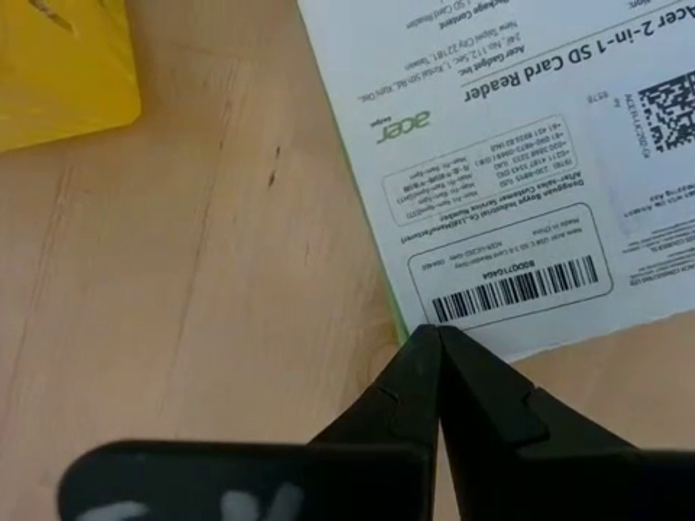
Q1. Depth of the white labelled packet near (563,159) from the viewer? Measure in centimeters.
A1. Roughly 9.8 cm from the viewpoint.

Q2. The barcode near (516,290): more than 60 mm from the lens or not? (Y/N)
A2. Y.

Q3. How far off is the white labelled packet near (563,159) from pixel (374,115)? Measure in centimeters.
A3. About 4.4 cm, straight-line.

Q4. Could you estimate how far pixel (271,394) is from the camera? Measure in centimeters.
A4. 12.8 cm, roughly.

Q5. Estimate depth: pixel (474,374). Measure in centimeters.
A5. Maybe 7.7 cm.

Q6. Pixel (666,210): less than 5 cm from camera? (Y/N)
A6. N.

